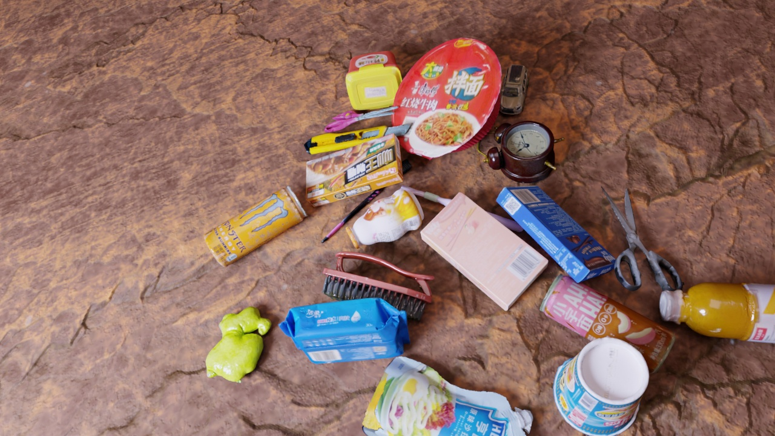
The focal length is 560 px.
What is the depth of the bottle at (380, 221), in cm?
79.3
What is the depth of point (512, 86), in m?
0.881
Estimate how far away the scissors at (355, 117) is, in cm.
88.9
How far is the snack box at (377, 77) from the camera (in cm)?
93.2
